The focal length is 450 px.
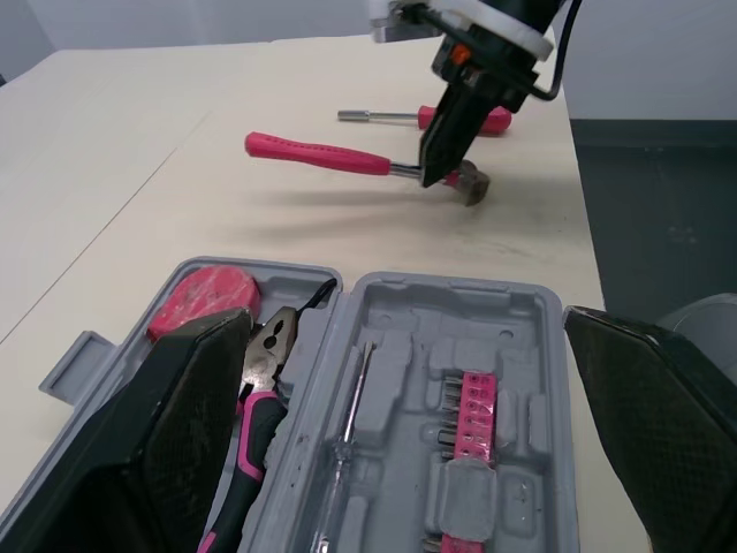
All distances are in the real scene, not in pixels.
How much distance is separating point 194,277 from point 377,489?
17.9 cm

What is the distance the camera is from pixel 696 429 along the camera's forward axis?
0.062 m

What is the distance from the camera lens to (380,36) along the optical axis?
26.8 cm

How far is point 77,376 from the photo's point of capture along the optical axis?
24.1cm

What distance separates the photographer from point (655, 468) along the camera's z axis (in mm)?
70

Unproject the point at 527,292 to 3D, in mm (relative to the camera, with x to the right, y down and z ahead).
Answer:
(86, 7, 254)

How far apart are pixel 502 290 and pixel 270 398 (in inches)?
5.50

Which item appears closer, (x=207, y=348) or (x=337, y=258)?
(x=207, y=348)

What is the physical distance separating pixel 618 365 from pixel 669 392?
0.044ft

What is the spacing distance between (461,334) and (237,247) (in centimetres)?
17.9

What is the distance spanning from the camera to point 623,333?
0.080 m

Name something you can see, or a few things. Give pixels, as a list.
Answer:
- pink-handled screwdriver [495,122]

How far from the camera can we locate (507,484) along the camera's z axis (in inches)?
7.76

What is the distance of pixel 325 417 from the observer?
217 mm

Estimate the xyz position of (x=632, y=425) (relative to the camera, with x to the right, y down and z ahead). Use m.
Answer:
(0.044, 0.025, 0.076)

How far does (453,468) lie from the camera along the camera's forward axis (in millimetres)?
195

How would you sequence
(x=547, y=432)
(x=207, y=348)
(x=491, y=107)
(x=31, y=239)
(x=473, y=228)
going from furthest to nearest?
1. (x=31, y=239)
2. (x=473, y=228)
3. (x=491, y=107)
4. (x=547, y=432)
5. (x=207, y=348)

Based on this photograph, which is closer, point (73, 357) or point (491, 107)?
point (73, 357)
